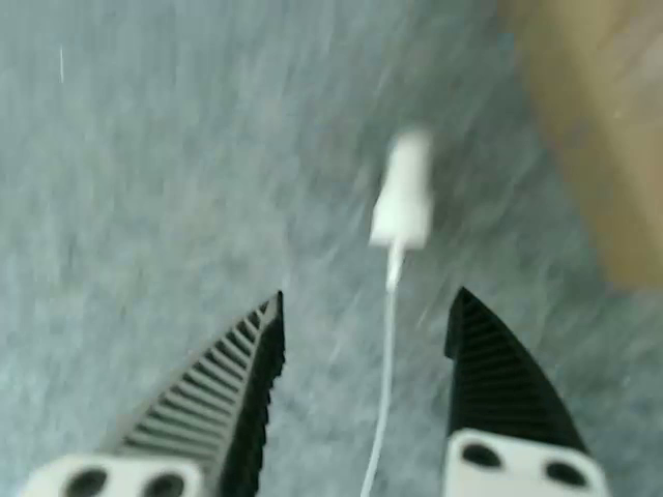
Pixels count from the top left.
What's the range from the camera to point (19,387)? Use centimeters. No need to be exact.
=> 23
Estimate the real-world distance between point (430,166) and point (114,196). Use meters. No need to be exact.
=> 0.15
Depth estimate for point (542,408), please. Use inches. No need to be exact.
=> 3
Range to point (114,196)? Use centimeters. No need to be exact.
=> 22
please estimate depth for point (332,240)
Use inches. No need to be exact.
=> 8
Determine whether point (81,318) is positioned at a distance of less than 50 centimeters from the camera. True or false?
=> true
